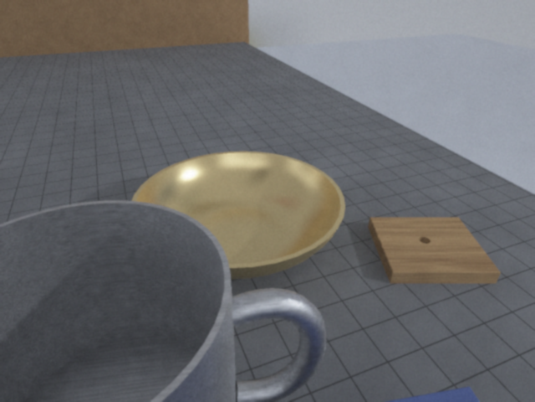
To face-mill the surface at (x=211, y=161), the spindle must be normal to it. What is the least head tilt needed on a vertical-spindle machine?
Around 70°
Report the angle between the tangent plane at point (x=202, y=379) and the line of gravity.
Around 0°
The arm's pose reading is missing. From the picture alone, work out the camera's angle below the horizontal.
Around 32°
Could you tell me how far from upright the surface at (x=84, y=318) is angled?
Around 2°
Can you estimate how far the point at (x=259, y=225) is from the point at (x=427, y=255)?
Around 4.6 inches
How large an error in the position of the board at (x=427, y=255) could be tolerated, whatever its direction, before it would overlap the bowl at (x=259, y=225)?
Around 1.3 inches
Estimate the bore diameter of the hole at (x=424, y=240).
Around 0.3 inches
